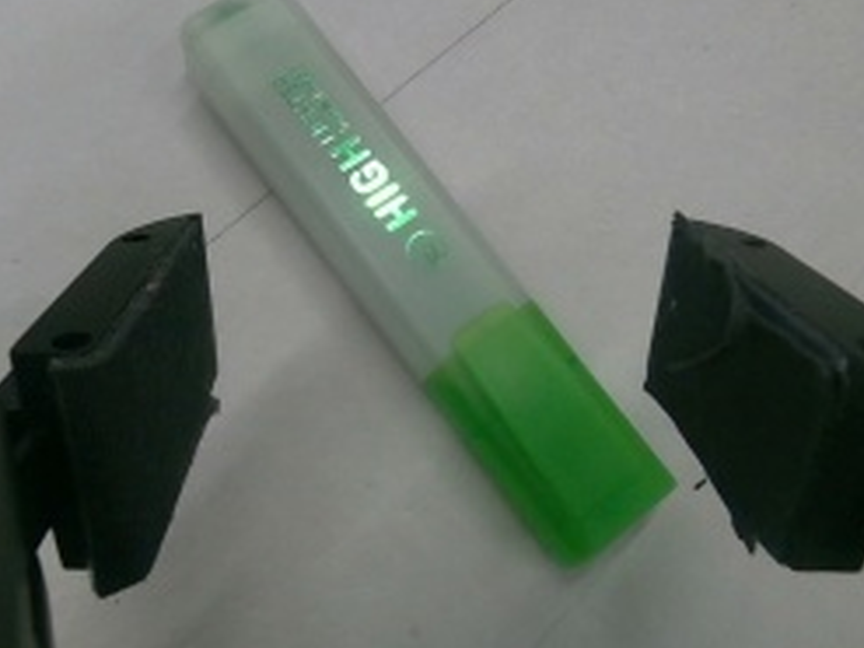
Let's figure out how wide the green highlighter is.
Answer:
2.4 cm
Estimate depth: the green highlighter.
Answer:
12.0 cm
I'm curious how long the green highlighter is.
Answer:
11.9 cm
